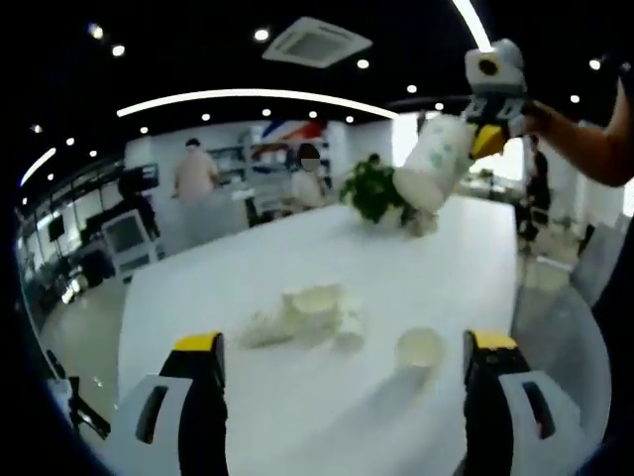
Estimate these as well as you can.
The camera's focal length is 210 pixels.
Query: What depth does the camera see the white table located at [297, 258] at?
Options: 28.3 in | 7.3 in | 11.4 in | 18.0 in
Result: 28.3 in
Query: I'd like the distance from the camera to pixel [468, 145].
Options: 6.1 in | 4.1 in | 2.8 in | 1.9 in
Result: 6.1 in
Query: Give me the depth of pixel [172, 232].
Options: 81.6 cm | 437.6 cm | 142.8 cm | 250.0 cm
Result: 81.6 cm
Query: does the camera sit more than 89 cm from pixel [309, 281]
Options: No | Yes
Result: No
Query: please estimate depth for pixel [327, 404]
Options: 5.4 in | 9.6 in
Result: 9.6 in
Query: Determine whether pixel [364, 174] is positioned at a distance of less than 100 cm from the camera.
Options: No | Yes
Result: Yes
